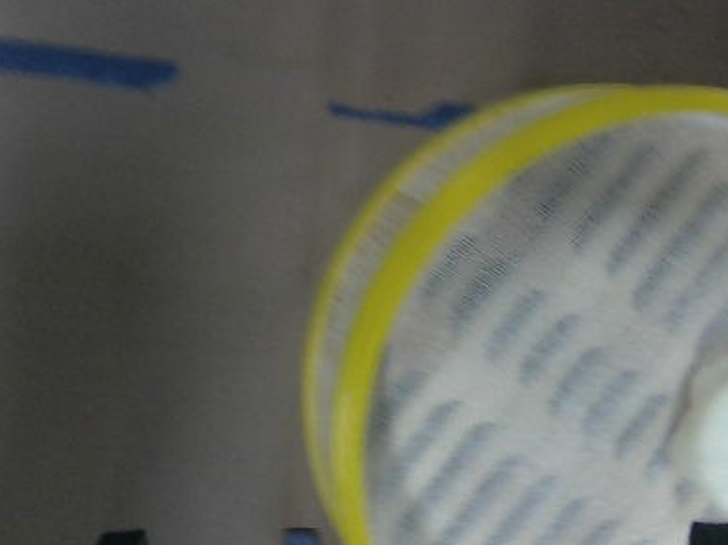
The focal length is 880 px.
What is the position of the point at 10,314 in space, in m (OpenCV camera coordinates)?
(-0.128, 0.015, 0.317)

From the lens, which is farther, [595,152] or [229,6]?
[229,6]

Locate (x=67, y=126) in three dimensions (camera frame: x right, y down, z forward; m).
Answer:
(-0.105, -0.052, 0.308)

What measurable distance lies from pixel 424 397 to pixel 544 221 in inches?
2.79

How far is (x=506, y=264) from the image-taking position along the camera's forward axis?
293mm

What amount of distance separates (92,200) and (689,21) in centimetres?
23.8

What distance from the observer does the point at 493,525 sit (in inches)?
12.09

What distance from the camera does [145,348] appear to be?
12.96 inches

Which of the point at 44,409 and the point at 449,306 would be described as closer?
the point at 449,306

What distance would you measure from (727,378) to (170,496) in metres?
0.209

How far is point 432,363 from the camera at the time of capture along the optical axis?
29.4cm

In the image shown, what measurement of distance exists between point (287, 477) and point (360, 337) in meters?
0.115

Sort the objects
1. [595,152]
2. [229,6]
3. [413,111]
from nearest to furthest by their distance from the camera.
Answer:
[595,152] < [229,6] < [413,111]

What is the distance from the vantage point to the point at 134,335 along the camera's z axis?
0.327m

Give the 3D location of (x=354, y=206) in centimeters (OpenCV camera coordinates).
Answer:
(-0.4, -2.5, 33.3)

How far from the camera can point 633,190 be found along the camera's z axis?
29.6 centimetres

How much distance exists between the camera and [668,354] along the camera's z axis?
0.308 m

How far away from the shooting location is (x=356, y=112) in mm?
326

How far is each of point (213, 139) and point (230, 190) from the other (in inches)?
0.78

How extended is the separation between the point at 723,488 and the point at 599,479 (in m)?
0.041

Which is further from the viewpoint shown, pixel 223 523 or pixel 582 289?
pixel 223 523

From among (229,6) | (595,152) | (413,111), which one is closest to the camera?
(595,152)

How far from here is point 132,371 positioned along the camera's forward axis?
13.00 inches
